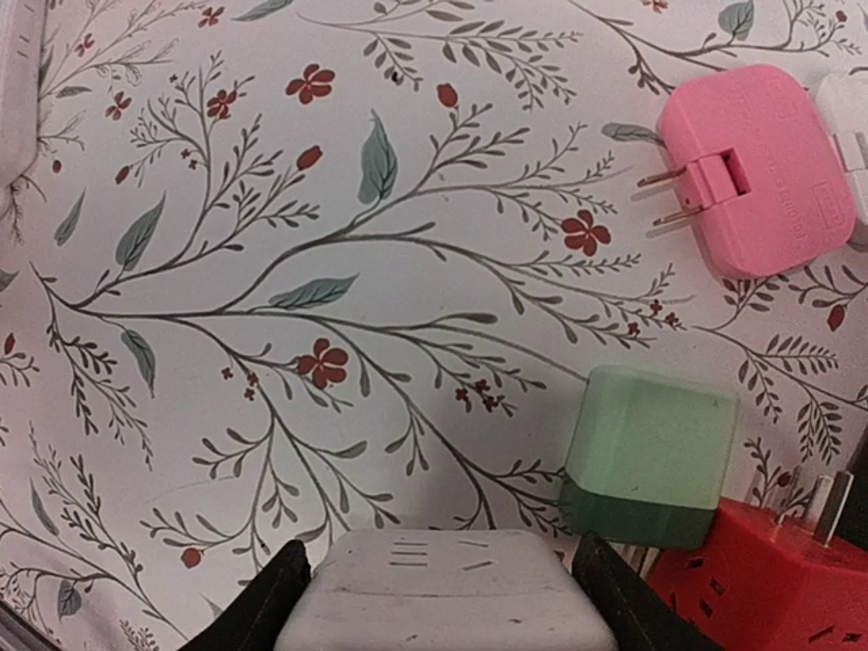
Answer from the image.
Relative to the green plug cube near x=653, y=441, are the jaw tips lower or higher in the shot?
In the shot, the jaw tips appear lower than the green plug cube near x=653, y=441.
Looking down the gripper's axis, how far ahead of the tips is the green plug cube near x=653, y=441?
1.8 cm more.
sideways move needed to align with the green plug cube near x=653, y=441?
Approximately 5.2 cm to the right.
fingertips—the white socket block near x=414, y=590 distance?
2.2 cm away.
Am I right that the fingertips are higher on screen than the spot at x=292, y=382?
No.
